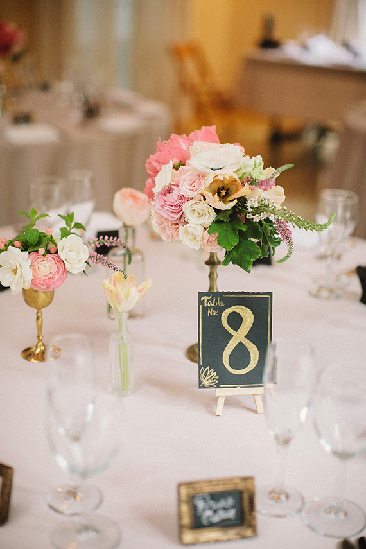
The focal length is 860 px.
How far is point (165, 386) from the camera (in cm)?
137.7
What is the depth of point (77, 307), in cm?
164.0
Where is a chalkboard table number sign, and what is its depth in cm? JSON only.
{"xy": [233, 343], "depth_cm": 132.8}
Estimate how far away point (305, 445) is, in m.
1.25
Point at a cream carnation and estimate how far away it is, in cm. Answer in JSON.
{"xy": [73, 253], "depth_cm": 135.5}
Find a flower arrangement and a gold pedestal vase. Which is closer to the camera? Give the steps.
Flower arrangement: at (219, 199), depth ≈ 130.7 cm
Gold pedestal vase: at (211, 287), depth ≈ 149.2 cm
Compare the depths: 130.7 < 149.2
Closer to the camera: flower arrangement
